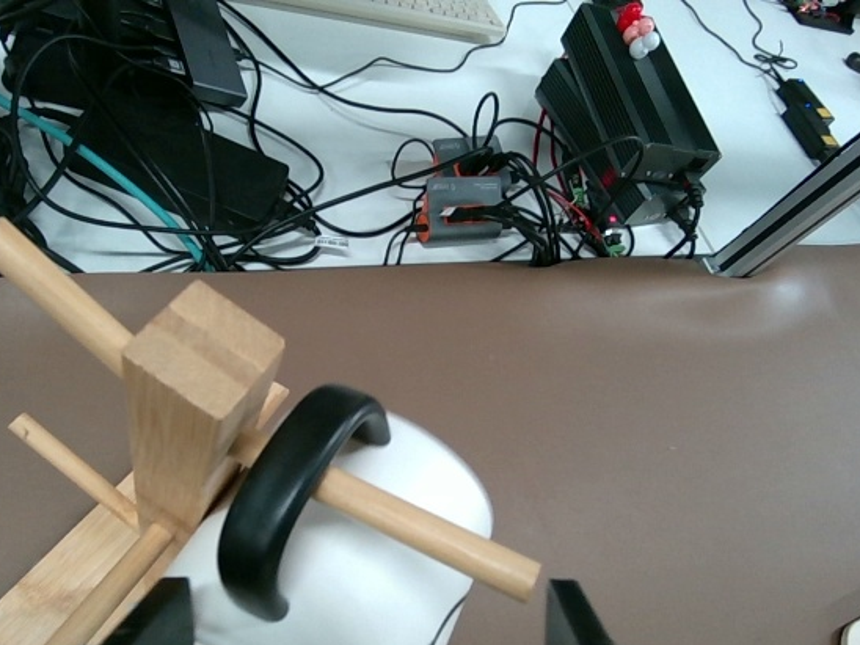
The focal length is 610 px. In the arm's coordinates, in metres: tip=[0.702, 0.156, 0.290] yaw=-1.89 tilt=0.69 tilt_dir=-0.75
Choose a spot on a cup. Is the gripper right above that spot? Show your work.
Cup: pixel (349, 606)
Spot straight below the gripper: (370, 613)
Error right in the image ≈ -0.007 m
Error up in the image ≈ 0.001 m
Image right, in the arm's axes = (cos(yaw), sin(yaw)) = (cos(-1.89), sin(-1.89)) = (-0.314, -0.949)
Image up, in the arm's axes = (-sin(yaw), cos(yaw)) = (0.949, -0.314)
Move = error right × image right + error up × image up = -0.007 × (-0.314, -0.949) + 0.001 × (0.949, -0.314) = (0.003, 0.006) m
New position = tip + move = (0.702, 0.156) + (0.003, 0.006) = (0.705, 0.162) m
Length of the move = √(0.003² + 0.006²) = 0.007 m
Lined up (within 0.02 m)? 0.007 < 0.02, so yes
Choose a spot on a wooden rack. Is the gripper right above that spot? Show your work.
Wooden rack: pixel (190, 416)
Spot straight below the gripper: (370, 613)
Error right in the image ≈ -0.052 m
Error up in the image ≈ 0.030 m
Image right, in the arm's axes = (cos(yaw), sin(yaw)) = (cos(-1.89), sin(-1.89)) = (-0.314, -0.949)
Image up, in the arm's axes = (-sin(yaw), cos(yaw)) = (0.949, -0.314)
Move = error right × image right + error up × image up = -0.052 × (-0.314, -0.949) + 0.030 × (0.949, -0.314) = (0.045, 0.040) m
New position = tip + move = (0.702, 0.156) + (0.045, 0.040) = (0.747, 0.196) m
Length of the move = √(0.045² + 0.040²) = 0.060 m
Lined up (within 0.02 m)? 0.060 ≥ 0.02, so no
